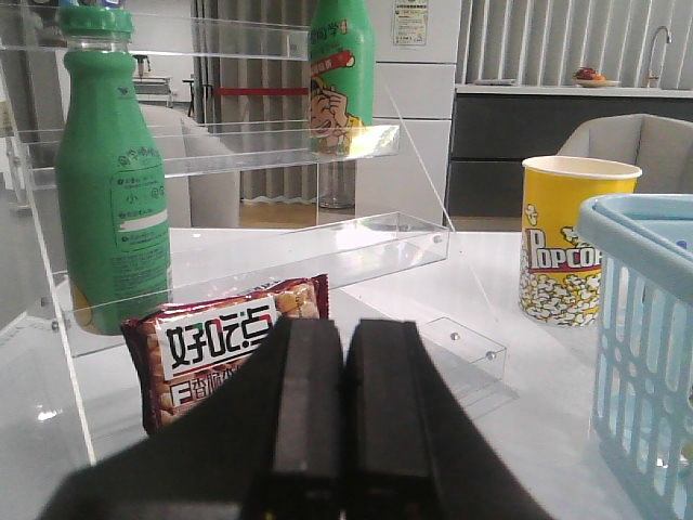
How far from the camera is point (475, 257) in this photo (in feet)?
2.697

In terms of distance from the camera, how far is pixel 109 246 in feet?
1.106

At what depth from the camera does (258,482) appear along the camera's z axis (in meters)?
0.066

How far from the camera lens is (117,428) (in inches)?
16.57

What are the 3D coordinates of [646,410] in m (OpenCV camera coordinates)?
(0.188, 0.109, 0.336)

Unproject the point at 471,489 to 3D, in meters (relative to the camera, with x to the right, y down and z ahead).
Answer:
(0.016, 0.032, 0.068)

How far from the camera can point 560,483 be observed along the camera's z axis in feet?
1.235

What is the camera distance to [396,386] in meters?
0.088

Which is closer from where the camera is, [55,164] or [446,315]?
[55,164]

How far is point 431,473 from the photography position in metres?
0.070

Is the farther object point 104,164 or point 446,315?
point 446,315

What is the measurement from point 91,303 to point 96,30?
0.168 metres

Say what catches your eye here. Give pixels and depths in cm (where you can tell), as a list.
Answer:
- brown snack packet (222, 347): 34.1 cm
- clear acrylic shelf (272, 249)
- popcorn cup (569, 239)

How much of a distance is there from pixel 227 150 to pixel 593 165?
430 millimetres

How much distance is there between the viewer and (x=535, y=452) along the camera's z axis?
406mm

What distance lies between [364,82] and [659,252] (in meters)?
0.313

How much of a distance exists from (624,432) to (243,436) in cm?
37.4

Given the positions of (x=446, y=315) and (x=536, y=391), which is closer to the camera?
(x=536, y=391)
